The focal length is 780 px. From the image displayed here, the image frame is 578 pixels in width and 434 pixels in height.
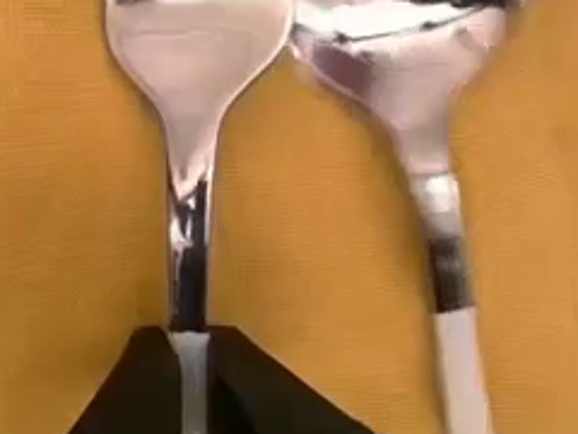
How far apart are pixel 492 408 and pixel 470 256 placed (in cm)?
2.4

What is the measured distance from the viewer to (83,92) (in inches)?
3.87

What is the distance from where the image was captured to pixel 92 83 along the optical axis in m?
0.099

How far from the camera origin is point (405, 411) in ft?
0.396

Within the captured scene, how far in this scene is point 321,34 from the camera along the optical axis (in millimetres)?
107

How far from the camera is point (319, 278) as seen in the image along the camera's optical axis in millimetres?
114

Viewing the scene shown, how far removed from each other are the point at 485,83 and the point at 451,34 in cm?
1.1

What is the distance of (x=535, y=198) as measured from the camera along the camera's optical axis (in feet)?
0.415

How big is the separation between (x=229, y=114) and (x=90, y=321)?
34 millimetres

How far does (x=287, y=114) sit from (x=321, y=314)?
2.9 cm

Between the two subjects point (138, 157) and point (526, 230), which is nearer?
point (138, 157)

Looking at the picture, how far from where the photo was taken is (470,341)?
12.1 cm

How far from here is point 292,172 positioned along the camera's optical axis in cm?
11.0

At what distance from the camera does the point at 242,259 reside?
0.109 m

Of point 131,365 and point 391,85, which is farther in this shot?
point 391,85

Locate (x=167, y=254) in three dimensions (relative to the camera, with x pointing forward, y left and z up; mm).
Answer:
(105, 17, -5)

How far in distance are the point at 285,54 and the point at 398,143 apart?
0.068 ft

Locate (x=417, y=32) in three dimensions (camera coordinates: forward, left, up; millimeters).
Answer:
(110, -16, 24)

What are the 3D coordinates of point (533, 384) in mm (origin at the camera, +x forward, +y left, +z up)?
(129, -36, -25)

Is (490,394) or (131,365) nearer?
(131,365)

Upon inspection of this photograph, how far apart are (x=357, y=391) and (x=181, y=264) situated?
3.2 centimetres
